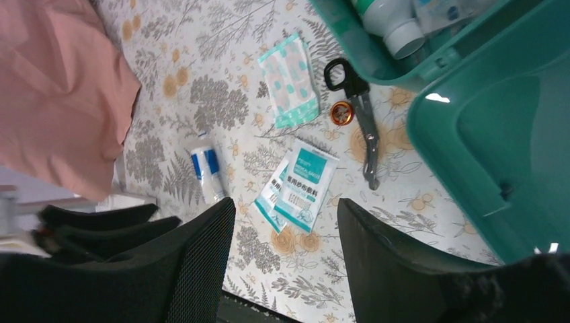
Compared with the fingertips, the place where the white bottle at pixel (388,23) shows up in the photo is higher.
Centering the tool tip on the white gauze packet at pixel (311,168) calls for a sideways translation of 2.8cm right.
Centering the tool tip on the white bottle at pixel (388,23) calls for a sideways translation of 8.5cm right.
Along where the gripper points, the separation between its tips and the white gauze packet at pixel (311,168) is 13.3cm.
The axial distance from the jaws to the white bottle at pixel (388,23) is 16.4cm.
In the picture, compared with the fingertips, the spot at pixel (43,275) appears lower.
